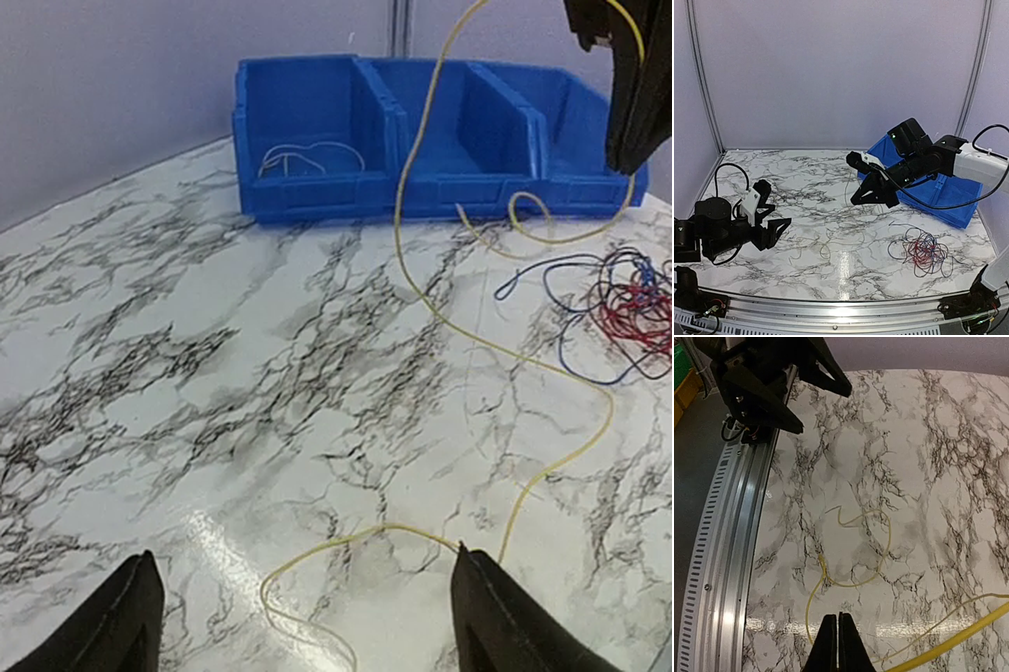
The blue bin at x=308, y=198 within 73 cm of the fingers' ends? yes
